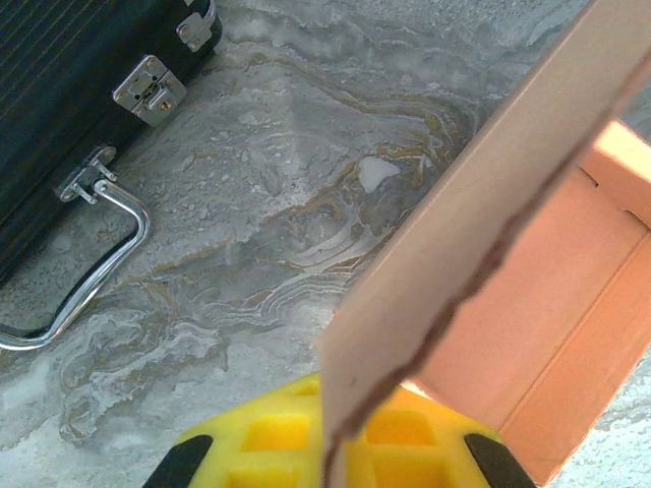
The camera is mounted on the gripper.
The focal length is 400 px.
Would the metal latch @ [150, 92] have a bigger row number than the bent metal handle in an image array where row 0 is the top?
=> no
If the arms must not cross, with one working from the image's left and the other from its right, which object goes to the right arm, the bent metal handle or the metal latch?
=> the metal latch
Which direction, left or right, in the image should the metal latch be carried to place it onto the bent metal handle?
=> left
